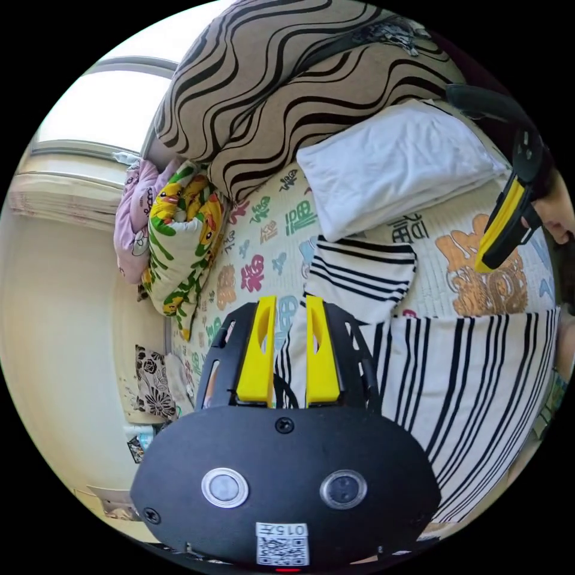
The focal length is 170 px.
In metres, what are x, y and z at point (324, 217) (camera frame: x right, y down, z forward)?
(0.062, -0.140, 0.284)

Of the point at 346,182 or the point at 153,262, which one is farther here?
the point at 153,262

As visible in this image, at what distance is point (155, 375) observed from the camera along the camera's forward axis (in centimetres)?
111.1

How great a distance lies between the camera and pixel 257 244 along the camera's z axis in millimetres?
559

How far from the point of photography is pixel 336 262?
0.338 metres

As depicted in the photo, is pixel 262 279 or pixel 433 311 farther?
pixel 262 279

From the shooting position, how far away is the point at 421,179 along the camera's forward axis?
16.7 cm

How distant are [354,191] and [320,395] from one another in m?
0.277

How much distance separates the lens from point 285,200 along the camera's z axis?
0.496 meters

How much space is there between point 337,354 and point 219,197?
0.842 metres

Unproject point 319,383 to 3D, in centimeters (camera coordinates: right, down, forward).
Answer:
(1.2, 3.8, 6.6)

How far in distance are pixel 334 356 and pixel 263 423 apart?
0.148 ft

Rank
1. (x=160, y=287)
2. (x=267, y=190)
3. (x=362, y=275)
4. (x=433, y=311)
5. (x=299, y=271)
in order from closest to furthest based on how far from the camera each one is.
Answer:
(x=433, y=311), (x=362, y=275), (x=299, y=271), (x=267, y=190), (x=160, y=287)

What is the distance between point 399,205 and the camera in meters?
0.212

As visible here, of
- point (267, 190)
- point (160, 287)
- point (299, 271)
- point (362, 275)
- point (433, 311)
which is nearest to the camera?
point (433, 311)

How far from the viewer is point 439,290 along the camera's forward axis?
205mm

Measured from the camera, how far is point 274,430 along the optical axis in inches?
1.75

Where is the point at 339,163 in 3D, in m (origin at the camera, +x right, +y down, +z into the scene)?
(0.086, -0.232, 0.237)

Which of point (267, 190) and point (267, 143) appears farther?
point (267, 190)

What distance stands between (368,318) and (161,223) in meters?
0.740

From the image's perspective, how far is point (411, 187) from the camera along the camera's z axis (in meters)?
0.181

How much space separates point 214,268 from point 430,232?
853 mm

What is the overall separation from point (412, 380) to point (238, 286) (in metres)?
0.580
